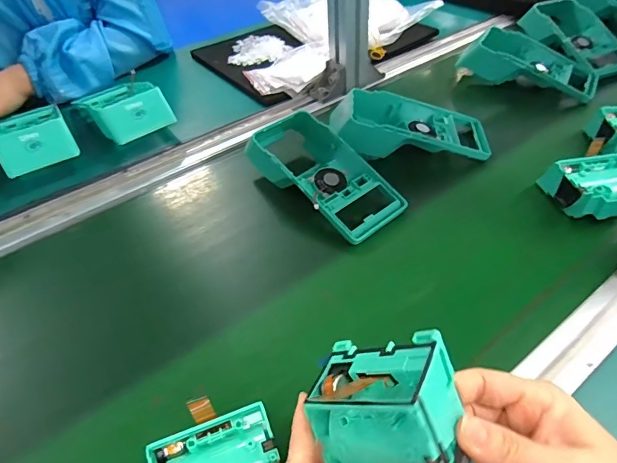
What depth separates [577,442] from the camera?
190mm

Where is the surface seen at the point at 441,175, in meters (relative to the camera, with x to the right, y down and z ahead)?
(0.163, -0.067, 0.526)

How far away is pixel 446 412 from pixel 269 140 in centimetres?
36.9

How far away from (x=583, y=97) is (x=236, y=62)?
512 mm

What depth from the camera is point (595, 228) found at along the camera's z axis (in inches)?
16.23

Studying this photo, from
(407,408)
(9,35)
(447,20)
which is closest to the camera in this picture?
(407,408)

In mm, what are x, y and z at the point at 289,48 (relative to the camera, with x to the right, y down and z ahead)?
(-30, -299, 729)

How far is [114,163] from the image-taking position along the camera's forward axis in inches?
21.55

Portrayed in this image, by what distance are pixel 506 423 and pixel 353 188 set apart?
0.29 meters

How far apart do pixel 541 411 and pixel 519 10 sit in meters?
0.81

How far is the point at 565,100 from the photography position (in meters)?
0.62

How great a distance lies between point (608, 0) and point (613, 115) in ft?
1.40

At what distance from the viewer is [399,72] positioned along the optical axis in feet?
2.25

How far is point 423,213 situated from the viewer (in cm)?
46.0

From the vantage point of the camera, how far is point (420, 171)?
0.54m

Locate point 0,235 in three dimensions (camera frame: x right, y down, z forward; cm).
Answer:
(-31.9, 0.5, 46.1)

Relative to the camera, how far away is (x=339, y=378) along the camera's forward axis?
227 millimetres

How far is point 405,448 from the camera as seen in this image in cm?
18.9

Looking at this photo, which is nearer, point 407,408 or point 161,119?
point 407,408

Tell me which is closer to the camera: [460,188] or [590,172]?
[590,172]

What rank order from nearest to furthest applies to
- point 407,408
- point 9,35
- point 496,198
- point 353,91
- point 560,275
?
point 407,408 → point 560,275 → point 496,198 → point 353,91 → point 9,35

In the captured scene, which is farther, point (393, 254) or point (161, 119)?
point (161, 119)

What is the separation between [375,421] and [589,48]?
73.8 cm
